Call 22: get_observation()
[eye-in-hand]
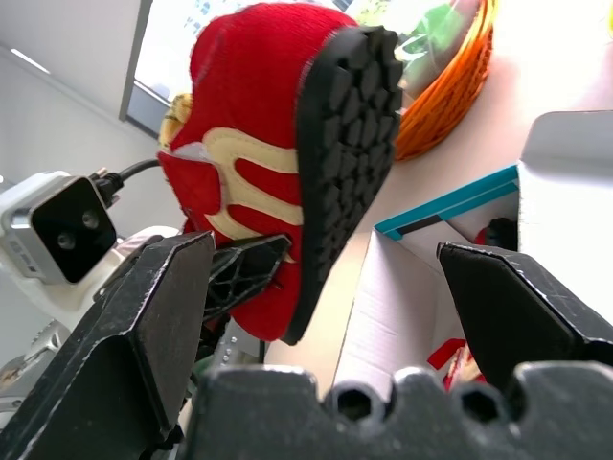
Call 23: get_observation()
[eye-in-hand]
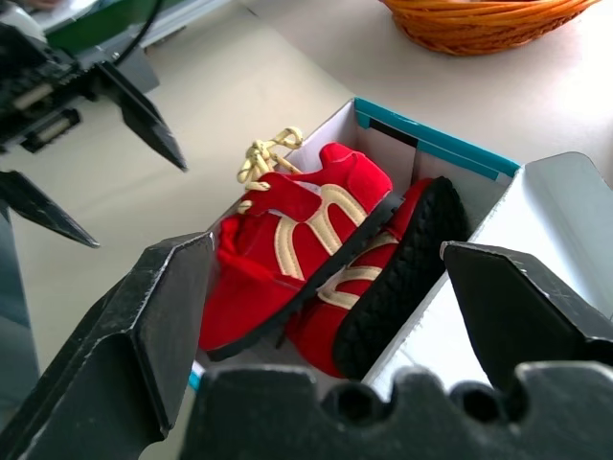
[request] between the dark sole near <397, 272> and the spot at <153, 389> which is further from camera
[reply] The dark sole near <397, 272>
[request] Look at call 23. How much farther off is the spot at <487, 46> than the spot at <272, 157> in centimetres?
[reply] 11.5cm
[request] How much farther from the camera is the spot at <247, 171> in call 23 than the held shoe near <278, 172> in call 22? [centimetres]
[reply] 11.8cm
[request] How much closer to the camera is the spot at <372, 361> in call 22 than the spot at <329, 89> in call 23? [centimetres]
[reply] 13.4cm
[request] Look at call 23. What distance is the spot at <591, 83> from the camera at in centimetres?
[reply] 33.5cm
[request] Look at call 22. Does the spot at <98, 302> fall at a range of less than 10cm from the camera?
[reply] Yes
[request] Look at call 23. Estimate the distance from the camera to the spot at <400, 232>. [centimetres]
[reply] 24.7cm
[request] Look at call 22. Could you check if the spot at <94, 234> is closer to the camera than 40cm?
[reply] Yes
